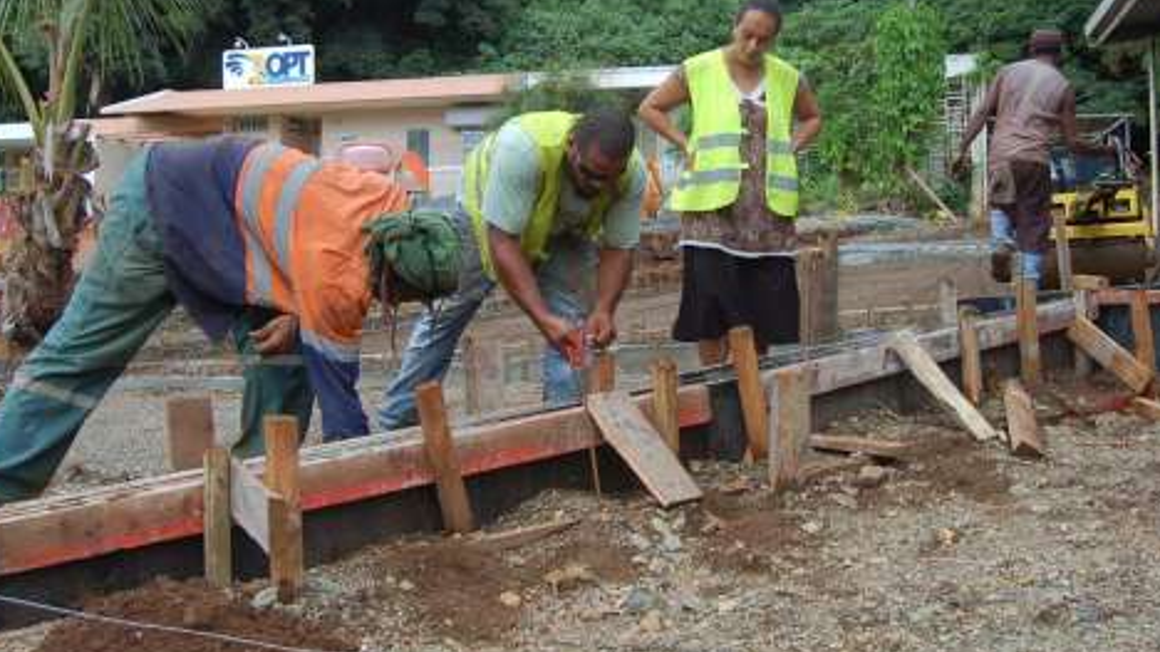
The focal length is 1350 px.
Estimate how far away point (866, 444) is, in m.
4.586
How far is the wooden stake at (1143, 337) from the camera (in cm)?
617.6
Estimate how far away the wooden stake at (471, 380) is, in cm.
568.9
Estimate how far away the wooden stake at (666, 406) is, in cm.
420.7
